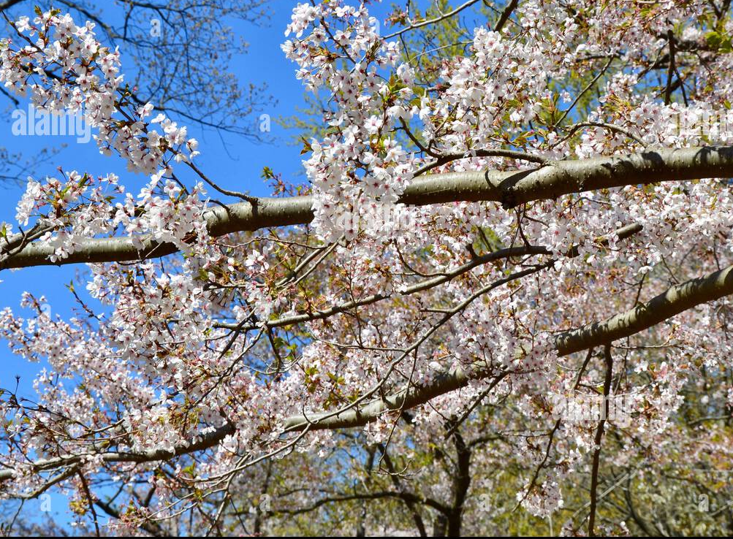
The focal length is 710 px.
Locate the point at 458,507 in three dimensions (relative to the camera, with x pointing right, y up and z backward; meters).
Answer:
(1.07, -2.76, -8.29)

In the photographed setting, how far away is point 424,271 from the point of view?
840cm

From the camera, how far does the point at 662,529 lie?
10.8 metres

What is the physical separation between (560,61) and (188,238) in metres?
2.71

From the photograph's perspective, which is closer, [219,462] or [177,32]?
[219,462]

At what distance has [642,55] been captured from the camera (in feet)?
19.1

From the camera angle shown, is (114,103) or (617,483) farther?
(617,483)

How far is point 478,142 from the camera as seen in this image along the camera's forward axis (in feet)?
9.94

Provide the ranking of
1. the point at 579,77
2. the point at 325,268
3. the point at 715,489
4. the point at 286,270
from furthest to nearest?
the point at 715,489 > the point at 325,268 > the point at 579,77 > the point at 286,270

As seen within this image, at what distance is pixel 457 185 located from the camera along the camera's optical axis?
3.01 meters

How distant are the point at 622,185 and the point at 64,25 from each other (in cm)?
236

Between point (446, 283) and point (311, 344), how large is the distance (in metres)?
1.12

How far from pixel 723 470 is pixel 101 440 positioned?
7.41 m

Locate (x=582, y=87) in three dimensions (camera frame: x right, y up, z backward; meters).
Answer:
(3.10, 2.62, -10.07)

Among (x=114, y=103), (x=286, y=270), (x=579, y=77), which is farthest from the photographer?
(x=579, y=77)

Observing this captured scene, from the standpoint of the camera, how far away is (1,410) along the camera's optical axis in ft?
13.2

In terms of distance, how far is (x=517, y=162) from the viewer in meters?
3.78

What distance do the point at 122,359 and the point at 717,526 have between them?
969 centimetres

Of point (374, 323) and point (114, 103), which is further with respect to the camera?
point (374, 323)

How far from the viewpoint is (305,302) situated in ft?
11.9

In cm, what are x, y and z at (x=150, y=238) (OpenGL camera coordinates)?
(-96, 14, -316)

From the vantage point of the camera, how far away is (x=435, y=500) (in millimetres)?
9149

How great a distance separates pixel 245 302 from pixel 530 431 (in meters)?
3.21
